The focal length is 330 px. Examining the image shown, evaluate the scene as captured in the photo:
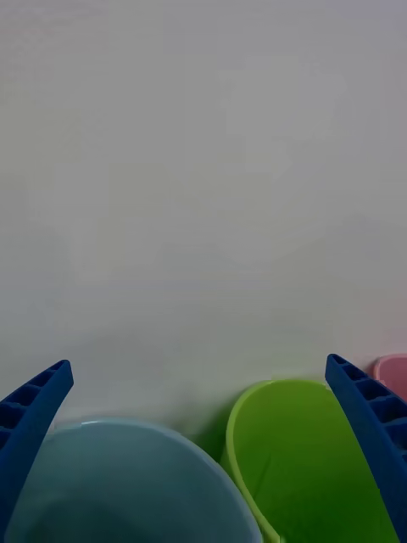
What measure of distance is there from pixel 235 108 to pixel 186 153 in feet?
0.114

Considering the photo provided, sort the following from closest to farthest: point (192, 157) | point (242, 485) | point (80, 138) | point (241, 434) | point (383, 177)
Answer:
point (80, 138), point (192, 157), point (242, 485), point (383, 177), point (241, 434)

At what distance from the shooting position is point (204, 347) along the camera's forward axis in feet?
0.776

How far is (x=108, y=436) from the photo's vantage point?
0.216 metres

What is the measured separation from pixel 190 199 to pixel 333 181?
0.105 m

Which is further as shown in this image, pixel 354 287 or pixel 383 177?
pixel 354 287

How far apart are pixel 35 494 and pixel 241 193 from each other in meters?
0.218

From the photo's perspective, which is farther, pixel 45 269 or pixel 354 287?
pixel 354 287

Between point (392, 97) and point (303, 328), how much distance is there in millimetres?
177

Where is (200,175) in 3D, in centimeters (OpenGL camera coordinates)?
(-0.1, 5.3, -18.0)

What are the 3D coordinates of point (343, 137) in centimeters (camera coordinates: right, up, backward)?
(9.0, 8.6, -21.1)

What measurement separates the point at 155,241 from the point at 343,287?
0.570ft

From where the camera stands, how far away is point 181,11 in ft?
0.476

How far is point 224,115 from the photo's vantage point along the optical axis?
172mm

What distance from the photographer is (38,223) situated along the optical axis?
0.509 feet

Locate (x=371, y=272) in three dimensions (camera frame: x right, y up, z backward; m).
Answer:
(0.146, 0.000, -0.286)

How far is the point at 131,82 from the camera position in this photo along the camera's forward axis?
148mm

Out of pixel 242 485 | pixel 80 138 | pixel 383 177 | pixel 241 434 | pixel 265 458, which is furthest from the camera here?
pixel 265 458

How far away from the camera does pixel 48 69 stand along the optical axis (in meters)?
0.133

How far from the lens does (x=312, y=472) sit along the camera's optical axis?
0.299 meters

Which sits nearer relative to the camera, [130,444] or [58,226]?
[58,226]

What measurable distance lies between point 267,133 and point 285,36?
0.154 feet

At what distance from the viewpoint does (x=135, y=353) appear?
0.694 feet
